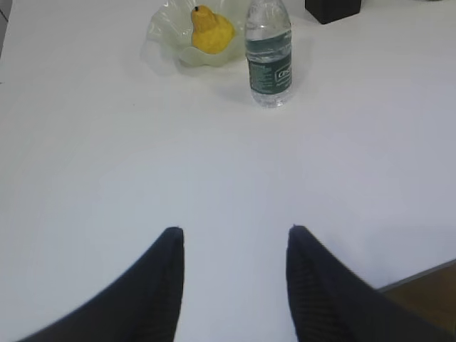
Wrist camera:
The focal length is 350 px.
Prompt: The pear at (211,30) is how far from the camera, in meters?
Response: 0.560 m

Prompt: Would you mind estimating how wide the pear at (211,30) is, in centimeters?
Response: 6.7 cm

